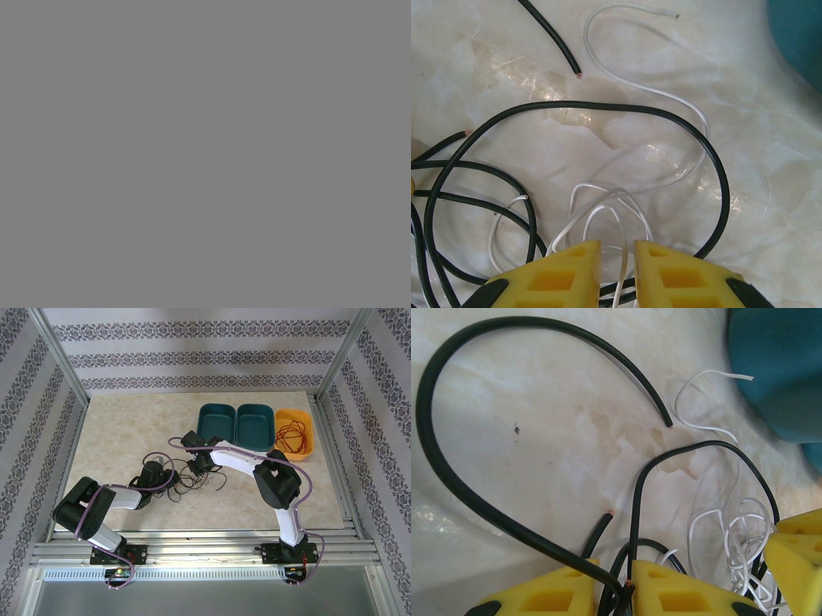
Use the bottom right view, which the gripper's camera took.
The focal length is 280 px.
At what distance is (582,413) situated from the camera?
110 millimetres

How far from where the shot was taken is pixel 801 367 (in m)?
0.16

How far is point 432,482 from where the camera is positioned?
73mm

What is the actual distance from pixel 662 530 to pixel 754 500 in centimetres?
9.4

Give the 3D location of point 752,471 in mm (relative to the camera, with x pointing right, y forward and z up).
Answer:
(98, 201, -6)

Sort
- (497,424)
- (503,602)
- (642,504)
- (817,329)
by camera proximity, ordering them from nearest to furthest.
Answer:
(503,602) < (497,424) < (642,504) < (817,329)

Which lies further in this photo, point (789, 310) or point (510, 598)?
point (789, 310)

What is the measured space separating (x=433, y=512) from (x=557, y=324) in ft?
0.25

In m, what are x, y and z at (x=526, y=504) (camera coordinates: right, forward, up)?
(-0.029, 0.091, -0.014)

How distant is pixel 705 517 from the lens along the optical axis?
0.17m

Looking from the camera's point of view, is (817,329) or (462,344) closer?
(462,344)

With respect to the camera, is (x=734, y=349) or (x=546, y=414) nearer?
(x=546, y=414)

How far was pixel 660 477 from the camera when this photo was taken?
0.14 m

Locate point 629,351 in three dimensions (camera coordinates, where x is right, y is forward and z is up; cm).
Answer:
(0.6, 13.2, 5.1)

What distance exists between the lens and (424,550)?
0.07 metres

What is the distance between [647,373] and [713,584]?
0.13m

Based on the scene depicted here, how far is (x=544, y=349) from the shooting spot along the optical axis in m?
0.10

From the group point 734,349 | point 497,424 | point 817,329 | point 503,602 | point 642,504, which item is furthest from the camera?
point 734,349

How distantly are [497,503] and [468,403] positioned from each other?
30 mm

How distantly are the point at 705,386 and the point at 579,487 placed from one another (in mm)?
115

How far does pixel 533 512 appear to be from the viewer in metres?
0.09

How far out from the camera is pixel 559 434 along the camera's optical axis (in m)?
0.10

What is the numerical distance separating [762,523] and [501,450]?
205 mm
